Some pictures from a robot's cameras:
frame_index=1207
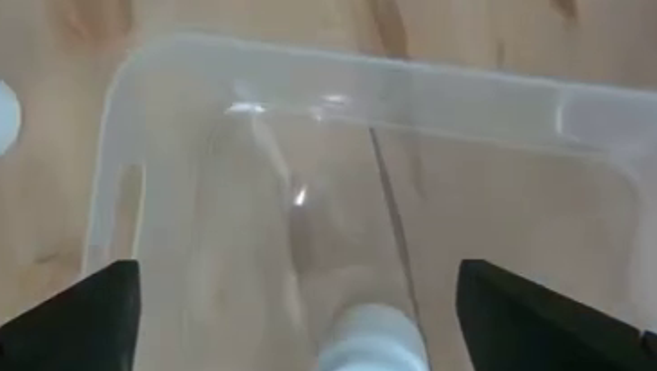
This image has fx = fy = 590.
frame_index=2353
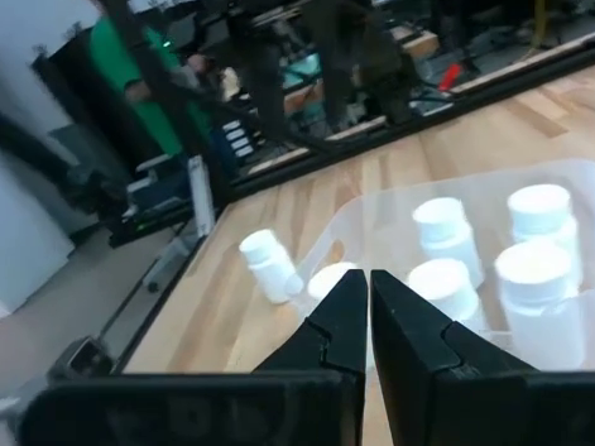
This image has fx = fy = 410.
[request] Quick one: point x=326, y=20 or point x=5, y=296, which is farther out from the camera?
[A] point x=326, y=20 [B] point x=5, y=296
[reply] [B]
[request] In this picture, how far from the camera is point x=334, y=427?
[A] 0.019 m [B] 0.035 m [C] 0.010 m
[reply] [B]
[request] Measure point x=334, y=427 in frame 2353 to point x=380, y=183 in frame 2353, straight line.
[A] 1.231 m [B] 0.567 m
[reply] [B]
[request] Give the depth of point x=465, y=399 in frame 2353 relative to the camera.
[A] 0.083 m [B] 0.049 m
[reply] [B]
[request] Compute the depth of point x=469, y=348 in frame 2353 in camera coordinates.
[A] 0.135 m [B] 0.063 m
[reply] [B]
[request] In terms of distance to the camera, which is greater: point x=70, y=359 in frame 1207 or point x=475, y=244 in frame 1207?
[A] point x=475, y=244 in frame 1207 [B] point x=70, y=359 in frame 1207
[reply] [A]
